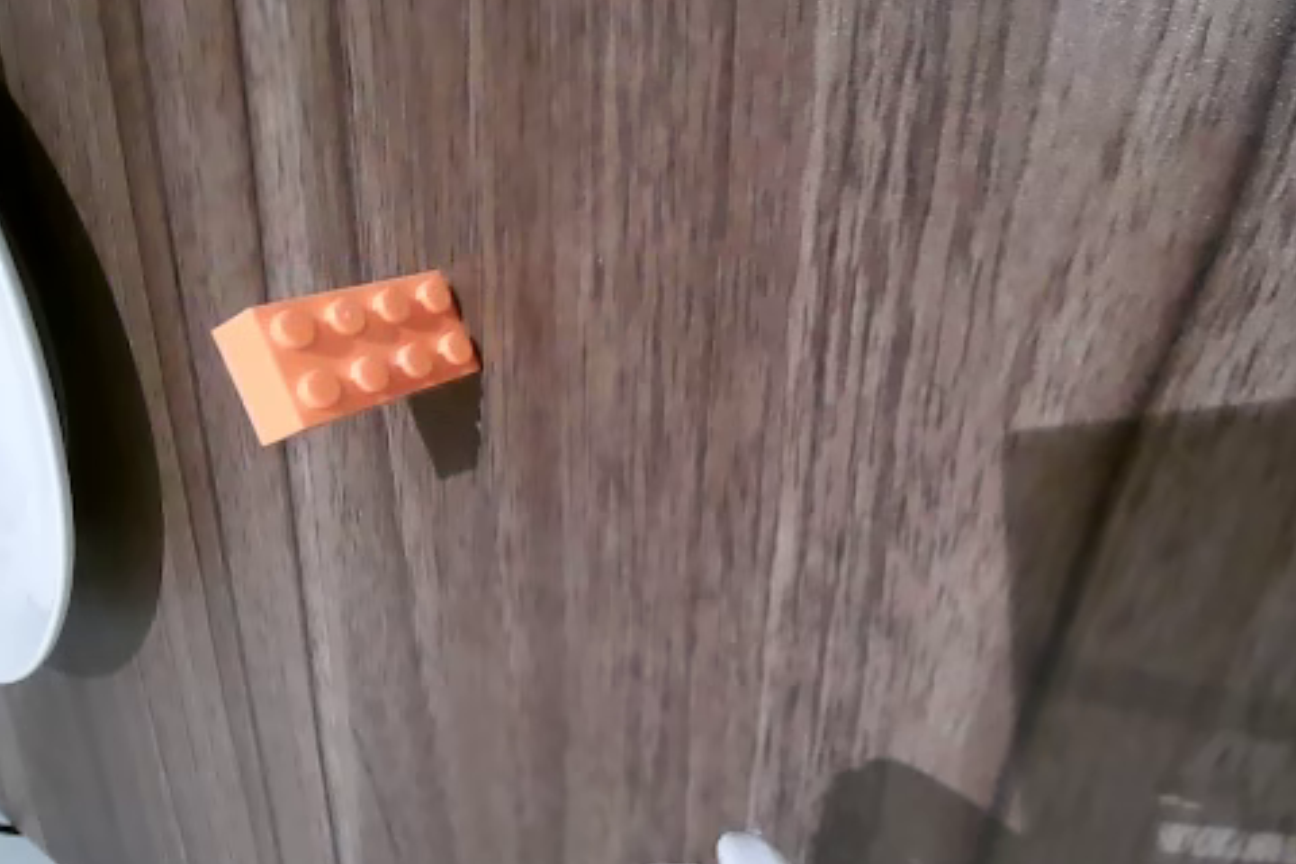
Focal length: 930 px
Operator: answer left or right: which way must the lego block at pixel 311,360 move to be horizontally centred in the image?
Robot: right
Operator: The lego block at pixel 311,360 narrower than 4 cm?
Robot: Yes.
